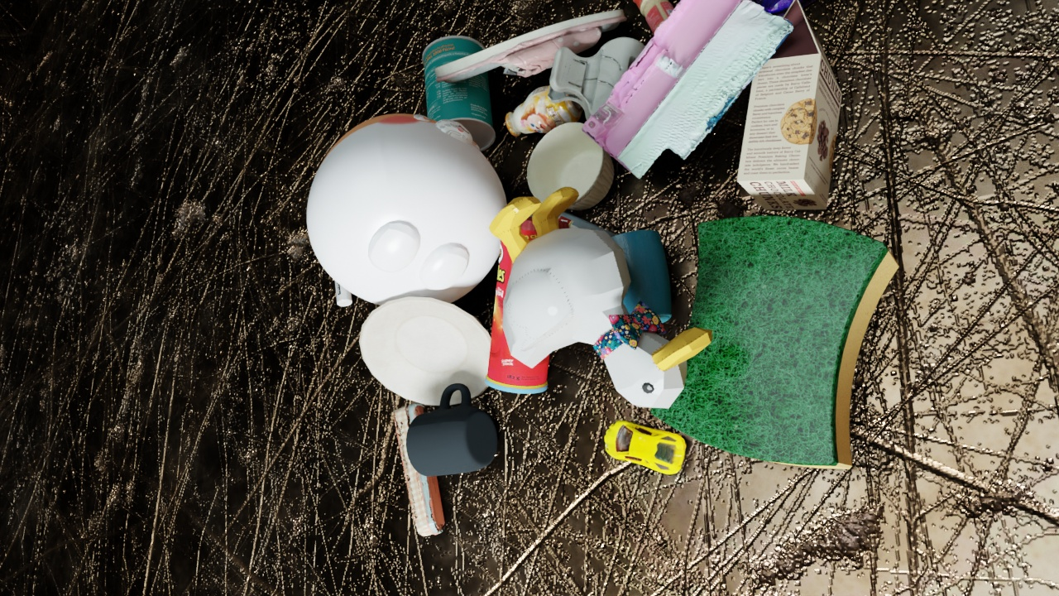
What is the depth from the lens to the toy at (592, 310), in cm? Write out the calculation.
Edges: (493, 219), (671, 407)
Physical size across the line of sight ≈ 28.2 cm
Size in the image = √((671 - 493)² + (407 - 219)²) = 259 px
Focal length ≈ 760 px
Depth = focal length · physical size / size in the image = 760 · 28.2 / 259 = 82.7 cm
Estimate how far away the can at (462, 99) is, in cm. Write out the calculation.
Edges: (467, 36), (482, 150)
Physical size across the line of sight ≈ 17.2 cm
Size in the image = √((482 - 467)² + (150 - 36)²) = 115 px
Depth = focal length · physical size / size in the image = 760 · 17.2 / 115 = 113.7 cm
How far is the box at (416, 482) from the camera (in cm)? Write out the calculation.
Edges: (407, 404), (431, 536)
Physical size across the line of sight ≈ 18.6 cm
Size in the image = √((431 - 407)² + (536 - 404)²) = 134 px
Depth = focal length · physical size / size in the image = 760 · 18.6 / 134 = 105.5 cm
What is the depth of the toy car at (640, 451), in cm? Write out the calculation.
Edges: (604, 437), (685, 457)
Physical size across the line of sight ≈ 9.8 cm
Size in the image = √((685 - 604)² + (457 - 437)²) = 83 px
Depth = focal length · physical size / size in the image = 760 · 9.8 / 83 = 89.7 cm
